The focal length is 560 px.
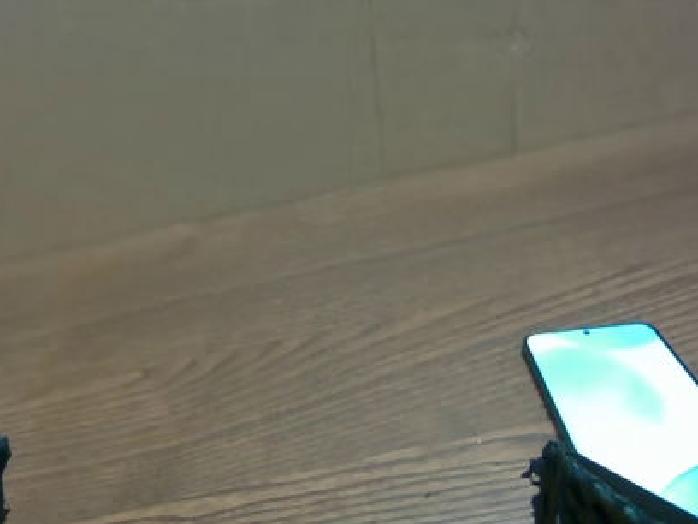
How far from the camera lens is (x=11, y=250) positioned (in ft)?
1.90

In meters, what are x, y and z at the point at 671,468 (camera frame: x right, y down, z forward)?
(0.146, 0.094, 0.269)

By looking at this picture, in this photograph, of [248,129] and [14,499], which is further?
[248,129]

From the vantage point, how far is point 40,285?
20.70 inches

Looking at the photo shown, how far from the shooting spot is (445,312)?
15.99 inches

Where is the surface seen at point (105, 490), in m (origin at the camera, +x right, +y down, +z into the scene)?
(-0.139, 0.130, 0.298)

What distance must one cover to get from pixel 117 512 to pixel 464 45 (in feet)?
1.73

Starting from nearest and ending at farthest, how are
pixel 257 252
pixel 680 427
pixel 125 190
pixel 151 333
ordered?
pixel 680 427, pixel 151 333, pixel 257 252, pixel 125 190

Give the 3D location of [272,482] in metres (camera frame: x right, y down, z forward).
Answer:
(-0.041, 0.118, 0.292)

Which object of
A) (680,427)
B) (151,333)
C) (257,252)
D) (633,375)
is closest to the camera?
(680,427)

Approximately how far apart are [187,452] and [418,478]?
0.13 meters

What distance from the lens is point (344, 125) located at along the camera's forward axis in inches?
23.57

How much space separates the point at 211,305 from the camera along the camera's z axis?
0.45 meters

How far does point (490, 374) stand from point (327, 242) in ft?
0.72

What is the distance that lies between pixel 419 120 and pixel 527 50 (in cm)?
12.7

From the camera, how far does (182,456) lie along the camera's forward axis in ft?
1.03

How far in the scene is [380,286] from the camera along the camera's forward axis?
445 mm

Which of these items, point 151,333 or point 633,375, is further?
point 151,333

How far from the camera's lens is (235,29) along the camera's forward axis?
1.757 feet

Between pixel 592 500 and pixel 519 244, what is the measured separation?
403 millimetres

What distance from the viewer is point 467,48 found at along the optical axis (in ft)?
1.94

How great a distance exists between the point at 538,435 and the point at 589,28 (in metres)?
0.47
